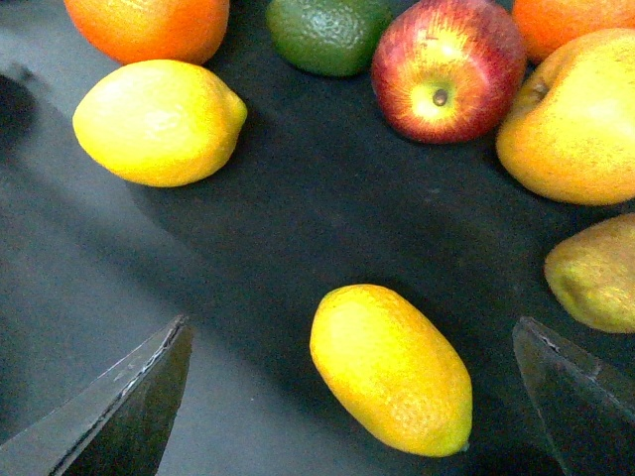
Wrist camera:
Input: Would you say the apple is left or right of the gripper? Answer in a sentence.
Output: The lateral correction needed for the apple is to the right.
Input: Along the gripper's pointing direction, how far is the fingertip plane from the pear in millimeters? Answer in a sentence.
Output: In the gripper's forward direction, the gap from the tips to the pear measures 74 millimeters.
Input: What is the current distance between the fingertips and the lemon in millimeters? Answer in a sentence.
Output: From the end effector fingertips to the lemon it is 65 millimeters.
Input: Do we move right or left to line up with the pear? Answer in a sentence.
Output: The lateral correction needed for the pear is to the right.
